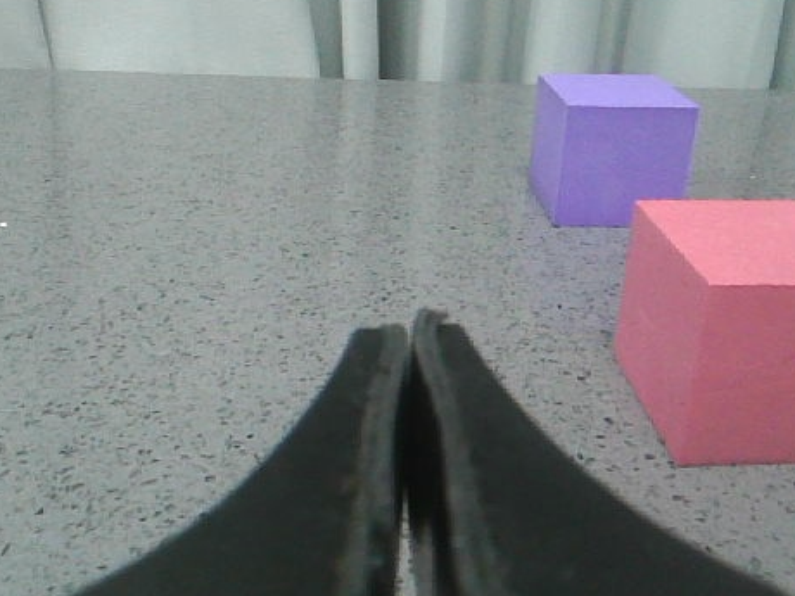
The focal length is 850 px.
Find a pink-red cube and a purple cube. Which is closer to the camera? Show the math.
Pink-red cube: pixel (763, 330), depth ≈ 23.1 cm
Purple cube: pixel (614, 135), depth ≈ 38.6 cm
Depths: 23.1 < 38.6
Closer: pink-red cube
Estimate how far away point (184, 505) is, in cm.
22.4
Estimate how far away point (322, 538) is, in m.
0.066
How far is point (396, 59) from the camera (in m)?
0.678
